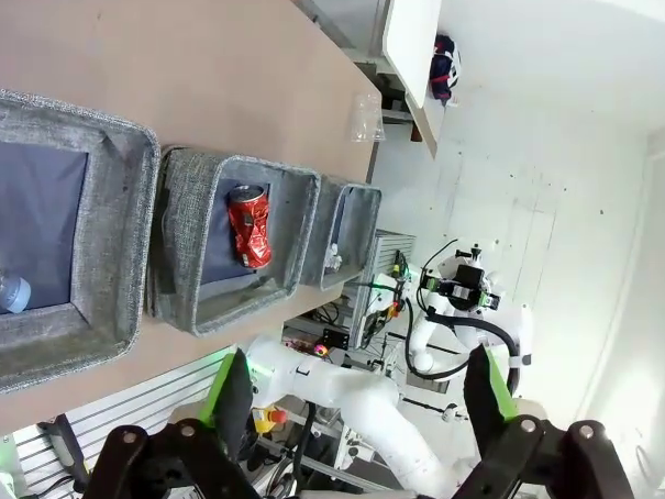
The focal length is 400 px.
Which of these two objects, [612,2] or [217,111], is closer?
[217,111]

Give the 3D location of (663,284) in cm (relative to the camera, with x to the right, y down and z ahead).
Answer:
(242.3, 24.4, 218.6)

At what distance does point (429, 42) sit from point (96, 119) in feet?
5.047

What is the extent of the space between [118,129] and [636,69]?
2.821 m

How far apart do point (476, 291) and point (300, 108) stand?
48.5 centimetres

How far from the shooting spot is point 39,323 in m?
0.315

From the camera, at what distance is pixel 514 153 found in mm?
3290

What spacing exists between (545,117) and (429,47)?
2305 millimetres

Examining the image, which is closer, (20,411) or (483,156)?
(20,411)

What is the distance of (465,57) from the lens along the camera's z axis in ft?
9.044

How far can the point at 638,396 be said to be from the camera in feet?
6.851

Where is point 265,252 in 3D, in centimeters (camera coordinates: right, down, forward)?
(-10.5, 0.4, 61.8)

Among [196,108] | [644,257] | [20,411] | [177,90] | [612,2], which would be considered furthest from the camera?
[644,257]

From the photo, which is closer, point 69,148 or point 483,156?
point 69,148

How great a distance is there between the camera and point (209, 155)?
1.377 feet

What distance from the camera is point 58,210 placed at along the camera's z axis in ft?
1.049

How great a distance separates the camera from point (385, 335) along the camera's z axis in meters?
2.457

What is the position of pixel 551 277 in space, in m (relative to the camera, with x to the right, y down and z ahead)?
(1.968, 0.248, 3.211)

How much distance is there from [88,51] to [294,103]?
1.350 ft

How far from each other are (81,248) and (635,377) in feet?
10.724

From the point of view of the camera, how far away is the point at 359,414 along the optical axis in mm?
832

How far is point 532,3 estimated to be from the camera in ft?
5.516

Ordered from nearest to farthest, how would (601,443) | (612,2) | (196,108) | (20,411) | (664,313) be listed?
(601,443)
(20,411)
(196,108)
(612,2)
(664,313)
